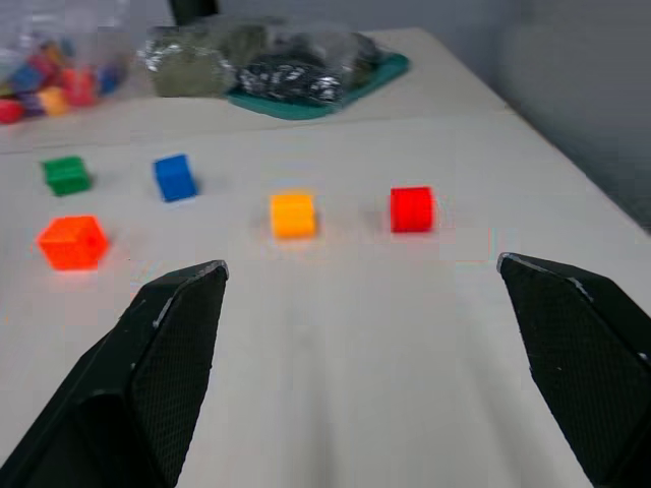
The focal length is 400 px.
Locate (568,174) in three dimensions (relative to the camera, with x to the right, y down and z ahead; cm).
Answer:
(21.6, -5.9, 35.0)

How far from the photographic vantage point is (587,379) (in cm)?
7.0

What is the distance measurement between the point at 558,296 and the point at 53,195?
421mm

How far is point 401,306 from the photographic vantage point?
0.236m

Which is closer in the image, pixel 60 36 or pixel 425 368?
pixel 425 368

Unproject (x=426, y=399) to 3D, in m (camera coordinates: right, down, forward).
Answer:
(0.049, 0.076, 0.190)

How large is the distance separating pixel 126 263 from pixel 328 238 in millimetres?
145

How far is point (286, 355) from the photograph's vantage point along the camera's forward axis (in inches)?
8.43

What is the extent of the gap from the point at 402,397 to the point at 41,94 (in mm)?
594

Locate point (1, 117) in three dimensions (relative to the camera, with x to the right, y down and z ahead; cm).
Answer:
(-42.5, -16.2, 51.5)

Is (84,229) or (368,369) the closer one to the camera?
(368,369)

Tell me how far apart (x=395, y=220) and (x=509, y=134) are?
220 mm

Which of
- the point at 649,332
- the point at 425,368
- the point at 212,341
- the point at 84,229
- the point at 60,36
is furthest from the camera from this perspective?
the point at 60,36

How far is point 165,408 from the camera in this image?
6.6cm

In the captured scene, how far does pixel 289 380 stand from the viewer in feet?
0.663

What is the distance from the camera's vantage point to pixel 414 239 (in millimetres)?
285

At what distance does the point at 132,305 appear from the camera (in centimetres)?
7.0

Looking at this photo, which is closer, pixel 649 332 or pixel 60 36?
pixel 649 332

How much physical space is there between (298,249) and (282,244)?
0.014m

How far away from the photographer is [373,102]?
513mm

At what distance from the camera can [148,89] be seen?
0.609 meters

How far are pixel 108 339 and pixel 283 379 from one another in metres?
0.151

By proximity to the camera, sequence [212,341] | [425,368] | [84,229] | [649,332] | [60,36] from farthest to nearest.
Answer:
[60,36], [84,229], [425,368], [212,341], [649,332]
